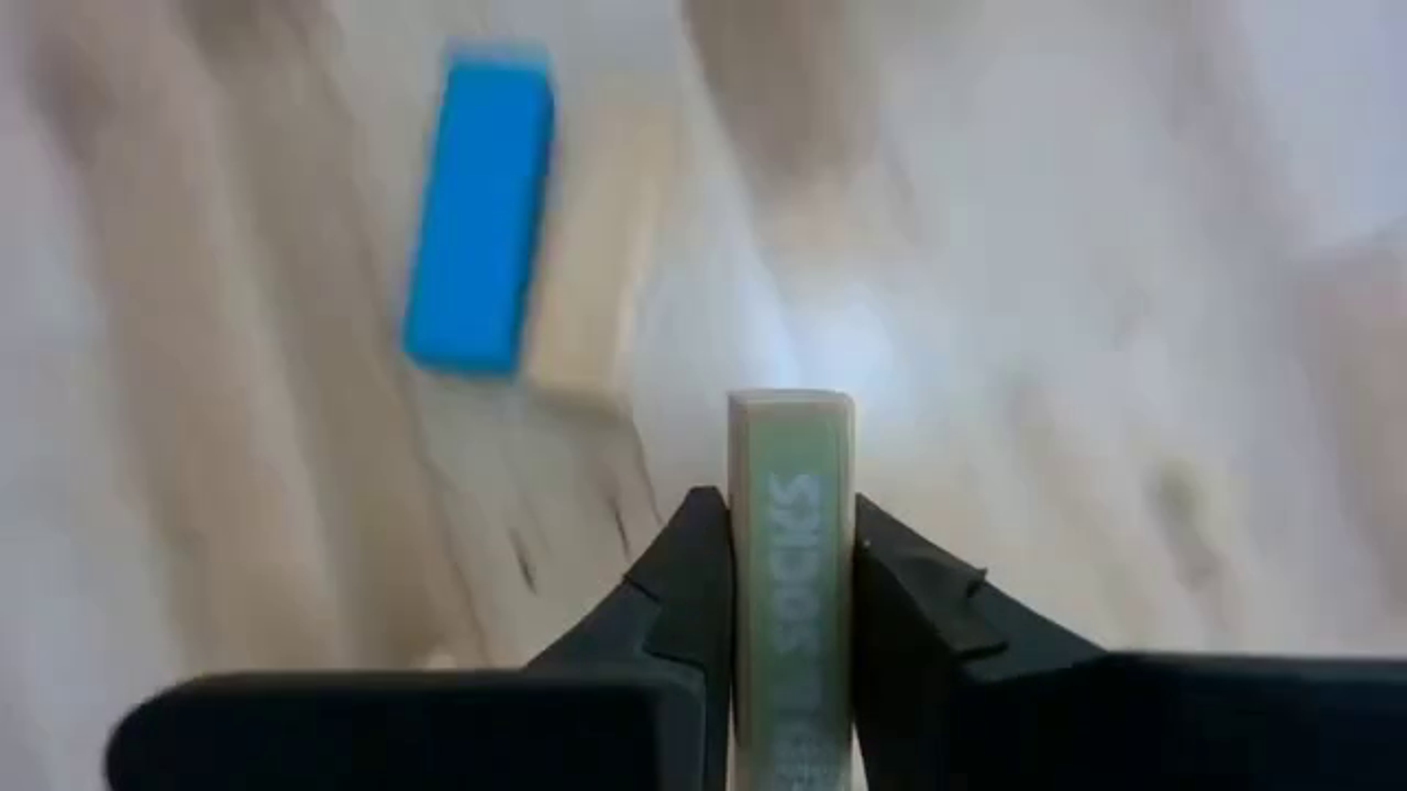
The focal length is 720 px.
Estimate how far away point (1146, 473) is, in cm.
18.5
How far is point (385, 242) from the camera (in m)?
0.198
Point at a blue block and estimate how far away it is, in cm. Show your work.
Location: (480, 209)
Edge pixels: (456, 369), (505, 61)
Size in pixels = √((505 - 456)² + (369 - 61)²) = 312 px
Real size ≈ 8.3 cm
Distance from the camera = focal length × real size / size in pixels = 720 × 8.3 / 312 = 19.2 cm
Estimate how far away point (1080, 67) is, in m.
0.194
